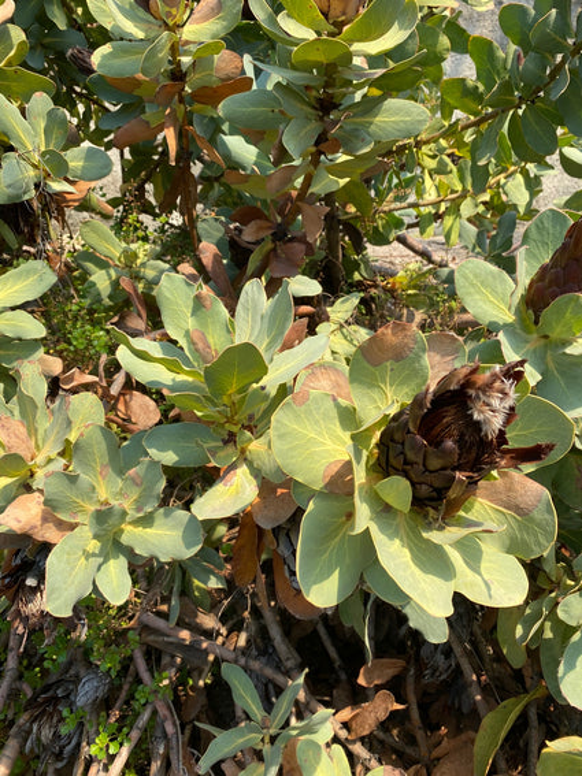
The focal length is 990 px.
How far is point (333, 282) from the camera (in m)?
1.20
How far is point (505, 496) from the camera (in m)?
0.67
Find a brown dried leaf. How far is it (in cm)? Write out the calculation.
Location: (245, 552)
Edge pixels: (243, 586), (248, 511)
Apparent size = sqrt((248 - 243)**2 + (586 - 511)**2) = 75 px
Actual size ~ 6.2 cm
Depth = focal length * actual size / apparent size = 990 * 6.2 / 75 = 81.8 cm
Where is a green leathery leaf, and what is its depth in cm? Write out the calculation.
Location: (330, 550)
Edge pixels: (329, 605), (332, 494)
Apparent size = sqrt((332 - 329)**2 + (605 - 494)**2) = 111 px
Actual size ~ 7.5 cm
Depth = focal length * actual size / apparent size = 990 * 7.5 / 111 = 66.9 cm
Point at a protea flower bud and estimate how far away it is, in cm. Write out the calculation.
Location: (456, 437)
Edge pixels: (408, 479), (525, 361)
Apparent size = sqrt((525 - 408)**2 + (479 - 361)**2) = 166 px
Actual size ~ 10.4 cm
Depth = focal length * actual size / apparent size = 990 * 10.4 / 166 = 62.0 cm
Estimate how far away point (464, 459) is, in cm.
62.6
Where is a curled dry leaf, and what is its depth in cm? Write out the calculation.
Location: (369, 713)
Edge pixels: (338, 721), (395, 700)
Apparent size = sqrt((395 - 338)**2 + (721 - 700)**2) = 61 px
Actual size ~ 5.3 cm
Depth = focal length * actual size / apparent size = 990 * 5.3 / 61 = 86.0 cm
